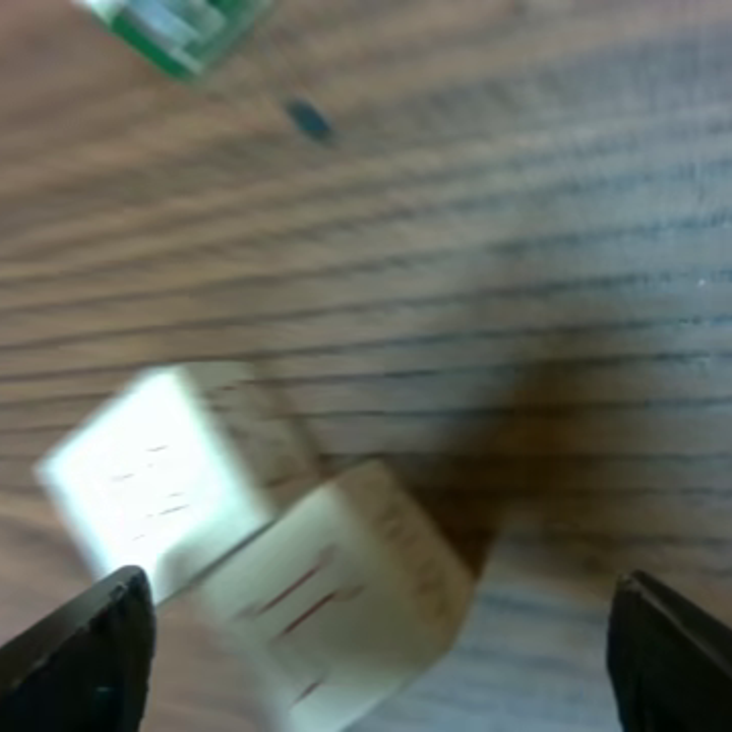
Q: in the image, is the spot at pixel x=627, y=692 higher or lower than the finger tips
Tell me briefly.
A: The spot at pixel x=627, y=692 is lower in the image.
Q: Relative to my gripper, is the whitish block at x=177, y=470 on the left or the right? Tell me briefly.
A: It's left for the whitish block at x=177, y=470.
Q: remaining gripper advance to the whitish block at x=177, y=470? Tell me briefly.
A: 1.9 centimeters.
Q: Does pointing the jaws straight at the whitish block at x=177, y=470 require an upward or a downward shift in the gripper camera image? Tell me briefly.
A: Direction: up.
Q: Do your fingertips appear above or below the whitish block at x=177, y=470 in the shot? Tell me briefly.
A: In the shot, the fingertips are below the whitish block at x=177, y=470.
